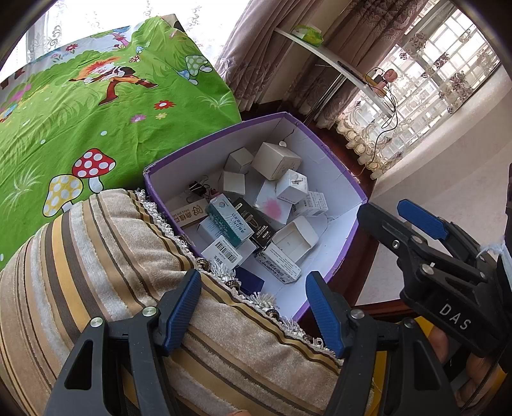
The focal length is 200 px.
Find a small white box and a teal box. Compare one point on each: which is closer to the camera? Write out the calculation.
Small white box: pixel (292, 185), depth ≈ 31.8 cm
Teal box: pixel (233, 227), depth ≈ 25.8 cm
Depths: 25.8 < 31.8
Answer: teal box
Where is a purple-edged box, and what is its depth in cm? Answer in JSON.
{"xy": [205, 156], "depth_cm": 28.0}
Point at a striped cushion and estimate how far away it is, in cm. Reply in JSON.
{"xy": [104, 260], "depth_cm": 9.3}
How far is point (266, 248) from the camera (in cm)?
30.5
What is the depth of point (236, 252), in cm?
24.5
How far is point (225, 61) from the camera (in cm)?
73.9
